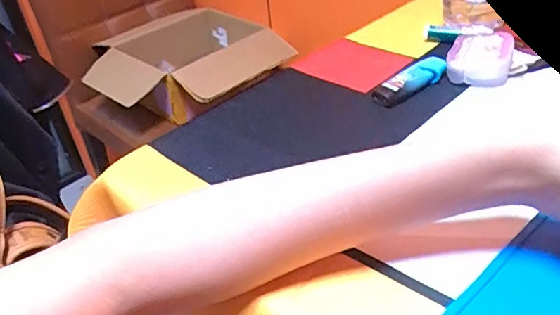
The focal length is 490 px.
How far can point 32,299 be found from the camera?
0.234 metres

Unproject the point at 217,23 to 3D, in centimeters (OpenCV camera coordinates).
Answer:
(-15.4, -33.1, 121.4)

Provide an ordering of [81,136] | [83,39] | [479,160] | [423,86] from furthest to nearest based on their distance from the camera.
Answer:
1. [81,136]
2. [83,39]
3. [423,86]
4. [479,160]

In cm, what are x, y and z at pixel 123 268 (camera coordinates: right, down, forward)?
(-7.9, 5.6, 24.7)

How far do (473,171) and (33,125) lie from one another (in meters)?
0.619

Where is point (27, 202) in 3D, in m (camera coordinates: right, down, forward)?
(-0.233, 0.042, 0.454)

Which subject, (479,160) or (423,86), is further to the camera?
(423,86)

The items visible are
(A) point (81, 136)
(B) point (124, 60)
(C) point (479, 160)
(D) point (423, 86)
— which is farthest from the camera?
(A) point (81, 136)

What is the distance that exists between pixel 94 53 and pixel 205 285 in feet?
3.185

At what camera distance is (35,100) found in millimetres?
806

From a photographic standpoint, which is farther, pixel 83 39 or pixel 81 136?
pixel 81 136

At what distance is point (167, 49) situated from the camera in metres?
1.186

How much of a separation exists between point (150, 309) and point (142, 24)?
1.097 meters

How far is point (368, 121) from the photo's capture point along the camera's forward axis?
420 millimetres

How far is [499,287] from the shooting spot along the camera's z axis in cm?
25.4

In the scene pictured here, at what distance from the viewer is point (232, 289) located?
0.854 feet

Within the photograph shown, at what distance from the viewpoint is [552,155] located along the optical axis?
0.227m

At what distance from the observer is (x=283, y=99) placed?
453 mm

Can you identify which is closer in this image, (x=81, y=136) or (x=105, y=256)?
(x=105, y=256)

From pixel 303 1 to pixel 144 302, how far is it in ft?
3.742

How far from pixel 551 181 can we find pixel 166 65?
100.1 centimetres

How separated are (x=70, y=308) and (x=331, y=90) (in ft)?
0.936

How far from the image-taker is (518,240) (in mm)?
281
